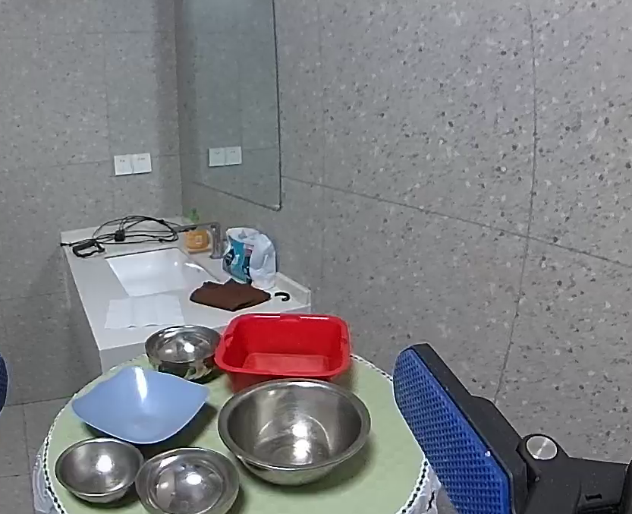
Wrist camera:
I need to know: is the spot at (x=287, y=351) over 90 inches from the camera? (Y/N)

N.

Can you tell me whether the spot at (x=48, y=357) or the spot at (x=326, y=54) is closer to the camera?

The spot at (x=326, y=54) sits closer.

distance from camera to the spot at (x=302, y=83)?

46.5 inches from the camera.

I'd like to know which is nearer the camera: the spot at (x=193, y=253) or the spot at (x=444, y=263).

the spot at (x=444, y=263)

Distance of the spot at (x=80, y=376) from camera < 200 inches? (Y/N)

Y.

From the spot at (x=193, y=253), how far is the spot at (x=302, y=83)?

Around 35.4 inches, point to point.

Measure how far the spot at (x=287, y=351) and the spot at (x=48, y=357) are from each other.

Straight line: 64.6 inches.

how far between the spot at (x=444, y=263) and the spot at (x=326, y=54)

I'd say 22.5 inches.

